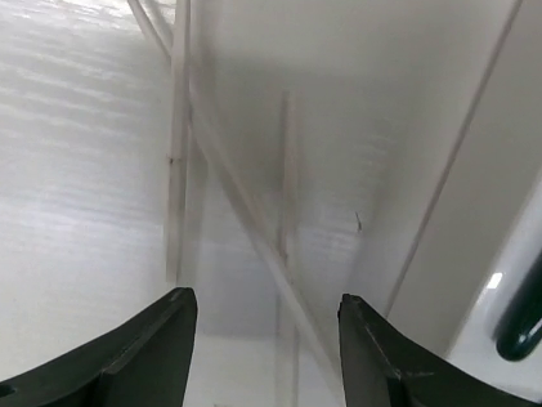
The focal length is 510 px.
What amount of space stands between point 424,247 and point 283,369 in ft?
0.238

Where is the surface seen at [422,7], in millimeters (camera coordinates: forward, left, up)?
(139, -41, 53)

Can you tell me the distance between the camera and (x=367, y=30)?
0.461ft

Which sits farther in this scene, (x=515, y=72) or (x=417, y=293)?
(x=417, y=293)

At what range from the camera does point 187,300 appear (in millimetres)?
140

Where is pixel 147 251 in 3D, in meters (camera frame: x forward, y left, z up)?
(0.167, 0.041, -0.016)

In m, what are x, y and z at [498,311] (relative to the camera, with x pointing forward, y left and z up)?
(0.183, -0.085, -0.040)

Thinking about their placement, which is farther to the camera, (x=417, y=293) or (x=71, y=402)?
(x=417, y=293)

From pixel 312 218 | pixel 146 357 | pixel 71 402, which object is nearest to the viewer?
pixel 71 402

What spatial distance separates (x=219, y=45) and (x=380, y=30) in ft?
0.144

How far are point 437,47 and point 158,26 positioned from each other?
0.250ft

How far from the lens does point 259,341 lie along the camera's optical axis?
0.187 meters

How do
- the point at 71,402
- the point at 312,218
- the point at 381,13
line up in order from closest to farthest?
the point at 71,402 < the point at 381,13 < the point at 312,218

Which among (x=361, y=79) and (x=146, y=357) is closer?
(x=146, y=357)

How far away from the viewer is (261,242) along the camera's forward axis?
16.8 centimetres

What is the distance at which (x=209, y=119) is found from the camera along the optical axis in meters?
0.149

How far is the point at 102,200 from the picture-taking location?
0.520 feet

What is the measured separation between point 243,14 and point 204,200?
2.18 inches

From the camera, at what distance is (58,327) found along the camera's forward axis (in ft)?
0.587

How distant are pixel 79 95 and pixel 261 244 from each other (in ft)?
0.231

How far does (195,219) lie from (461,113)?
0.088 meters

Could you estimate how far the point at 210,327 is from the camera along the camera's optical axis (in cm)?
18.3

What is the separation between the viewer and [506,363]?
195mm
